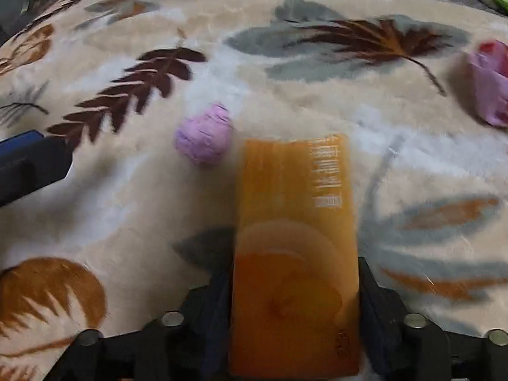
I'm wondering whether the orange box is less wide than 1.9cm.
no
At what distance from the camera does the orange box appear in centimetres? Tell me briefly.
Approximately 10.2cm.
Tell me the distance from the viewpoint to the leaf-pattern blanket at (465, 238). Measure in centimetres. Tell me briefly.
Close to 12.6cm.
